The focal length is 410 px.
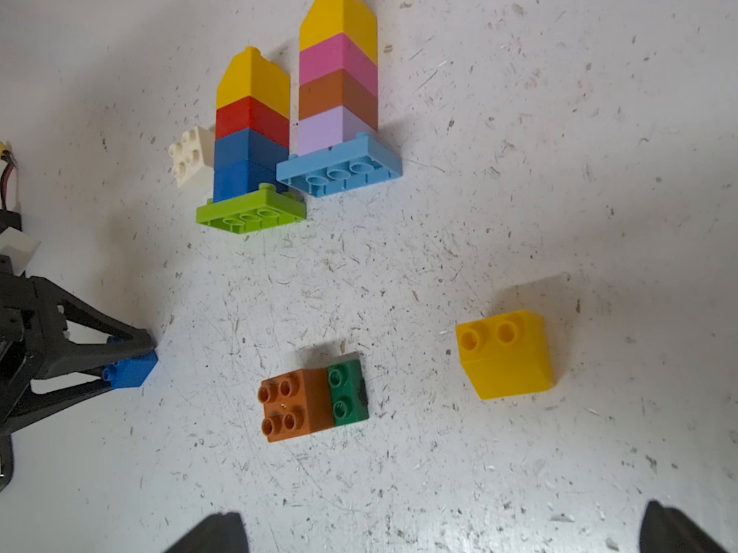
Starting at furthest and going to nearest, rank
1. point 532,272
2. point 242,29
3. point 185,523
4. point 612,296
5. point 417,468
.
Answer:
point 242,29
point 185,523
point 417,468
point 532,272
point 612,296

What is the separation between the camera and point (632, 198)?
16.5 centimetres

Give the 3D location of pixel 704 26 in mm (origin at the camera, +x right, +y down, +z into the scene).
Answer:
(141, -98, 158)

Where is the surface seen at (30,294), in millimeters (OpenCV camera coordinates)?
(-210, 12, 300)

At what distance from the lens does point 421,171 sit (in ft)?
0.76

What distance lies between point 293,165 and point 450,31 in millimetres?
111

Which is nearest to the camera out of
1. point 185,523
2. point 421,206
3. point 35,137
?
point 421,206

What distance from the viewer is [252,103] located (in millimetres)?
274

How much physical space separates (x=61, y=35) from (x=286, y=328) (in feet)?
1.59

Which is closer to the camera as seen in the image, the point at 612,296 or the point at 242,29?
the point at 612,296

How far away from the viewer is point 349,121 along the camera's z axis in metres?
0.23

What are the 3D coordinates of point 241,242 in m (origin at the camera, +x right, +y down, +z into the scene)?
(-0.087, -0.022, 0.313)

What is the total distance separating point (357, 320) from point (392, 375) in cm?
3.8

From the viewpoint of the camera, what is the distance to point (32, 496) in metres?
0.44

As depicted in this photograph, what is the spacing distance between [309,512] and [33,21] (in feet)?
2.16

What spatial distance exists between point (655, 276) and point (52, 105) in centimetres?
62.1

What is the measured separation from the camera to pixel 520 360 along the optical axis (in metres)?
0.16

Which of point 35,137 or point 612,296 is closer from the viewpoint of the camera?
point 612,296

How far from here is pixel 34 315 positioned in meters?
0.29

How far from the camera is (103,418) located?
385mm

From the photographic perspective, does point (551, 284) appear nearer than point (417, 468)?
Yes

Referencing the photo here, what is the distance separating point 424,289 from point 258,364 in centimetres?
13.1

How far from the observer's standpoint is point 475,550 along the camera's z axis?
182mm
